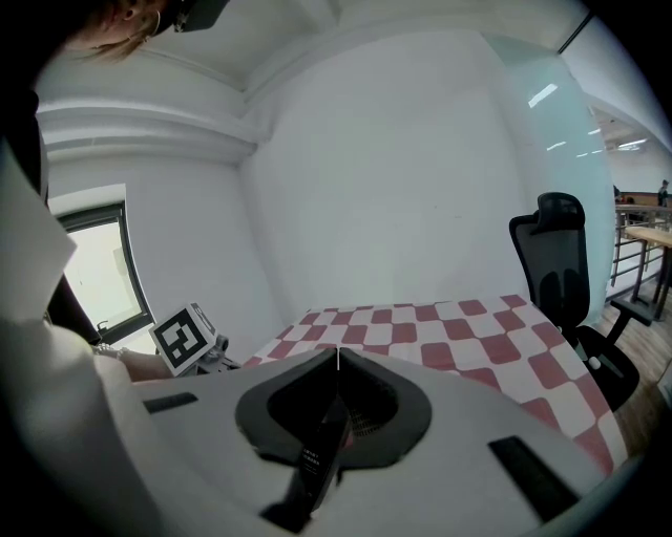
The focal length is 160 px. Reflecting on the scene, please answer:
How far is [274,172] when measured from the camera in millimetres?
1256

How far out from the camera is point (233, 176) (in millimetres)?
1397

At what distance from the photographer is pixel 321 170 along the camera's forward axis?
1.08m

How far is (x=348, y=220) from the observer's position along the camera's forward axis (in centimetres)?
111.5

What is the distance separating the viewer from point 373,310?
1.780 feet

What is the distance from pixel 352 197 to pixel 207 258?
127.1cm

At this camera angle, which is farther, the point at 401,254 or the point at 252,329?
the point at 252,329

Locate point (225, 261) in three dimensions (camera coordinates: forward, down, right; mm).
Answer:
(1250, -58, -1025)

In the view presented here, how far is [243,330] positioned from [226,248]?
0.79 meters

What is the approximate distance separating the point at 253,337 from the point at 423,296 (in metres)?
1.55

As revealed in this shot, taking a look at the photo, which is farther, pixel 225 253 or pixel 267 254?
pixel 267 254

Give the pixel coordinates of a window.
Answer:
(96, 269)

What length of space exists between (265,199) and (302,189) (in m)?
0.46

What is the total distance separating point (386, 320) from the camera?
466 millimetres

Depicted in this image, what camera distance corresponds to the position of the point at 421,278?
1.02 meters

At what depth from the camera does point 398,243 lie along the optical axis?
40.14 inches

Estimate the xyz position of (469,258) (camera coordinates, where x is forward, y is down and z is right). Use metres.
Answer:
(0.848, -0.062, 0.855)

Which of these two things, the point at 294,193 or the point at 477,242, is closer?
the point at 477,242
